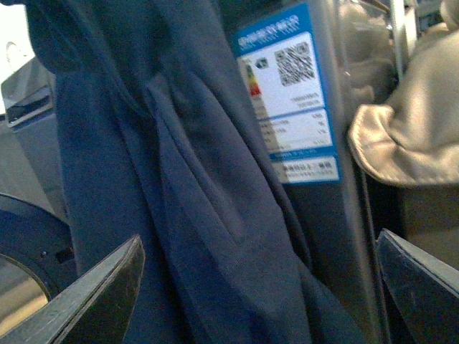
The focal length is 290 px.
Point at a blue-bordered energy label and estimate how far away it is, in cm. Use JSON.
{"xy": [291, 99], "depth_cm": 22.3}
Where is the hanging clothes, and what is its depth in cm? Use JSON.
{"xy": [194, 216], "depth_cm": 15.7}
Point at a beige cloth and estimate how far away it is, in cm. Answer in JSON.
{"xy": [408, 129], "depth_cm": 19.9}
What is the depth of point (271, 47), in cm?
21.4
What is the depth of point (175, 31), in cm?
17.4
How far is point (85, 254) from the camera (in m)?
0.24
